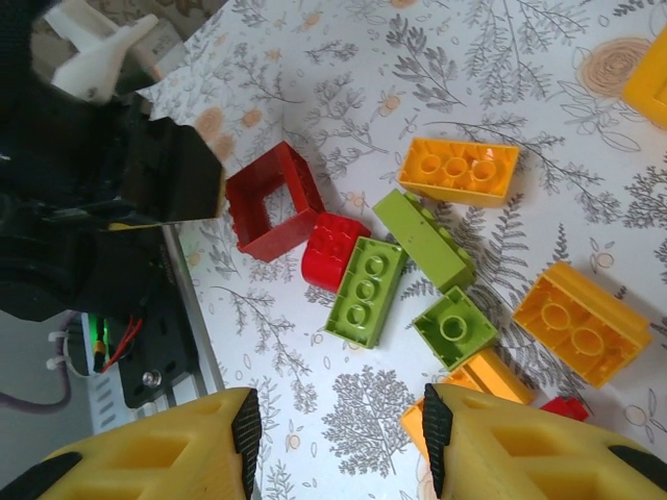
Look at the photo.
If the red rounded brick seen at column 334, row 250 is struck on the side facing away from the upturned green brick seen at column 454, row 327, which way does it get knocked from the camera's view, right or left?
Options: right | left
right
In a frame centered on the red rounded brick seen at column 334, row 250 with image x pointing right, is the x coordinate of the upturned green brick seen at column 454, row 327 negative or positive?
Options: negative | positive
positive
